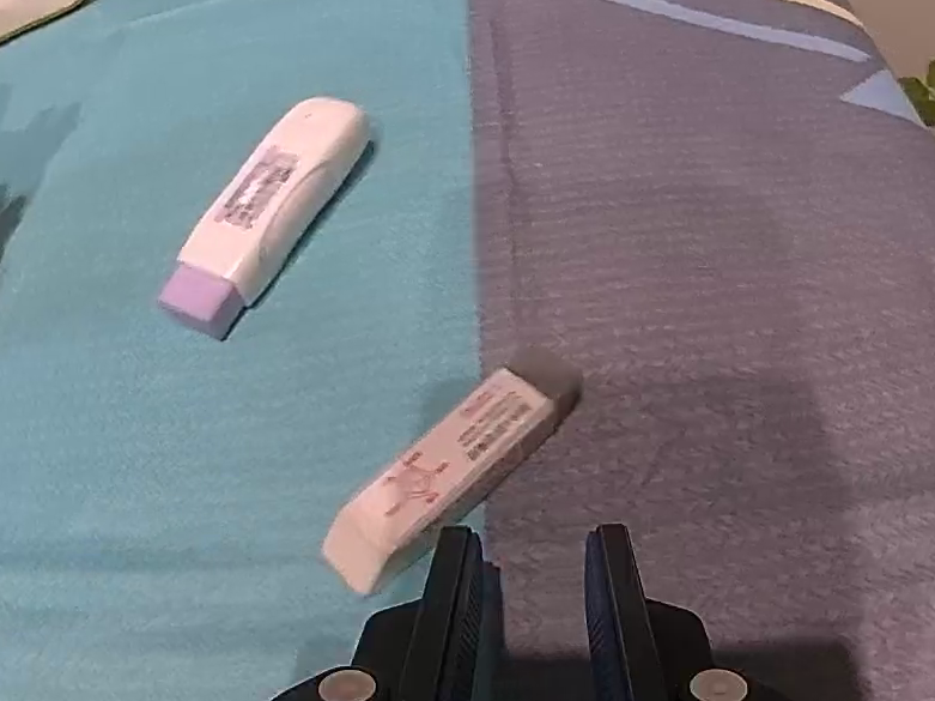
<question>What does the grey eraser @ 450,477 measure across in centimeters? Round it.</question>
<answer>About 2 centimetres</answer>
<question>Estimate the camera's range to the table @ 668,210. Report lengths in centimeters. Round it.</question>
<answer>About 20 centimetres</answer>
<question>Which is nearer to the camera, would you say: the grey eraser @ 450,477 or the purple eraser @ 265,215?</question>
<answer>The grey eraser</answer>
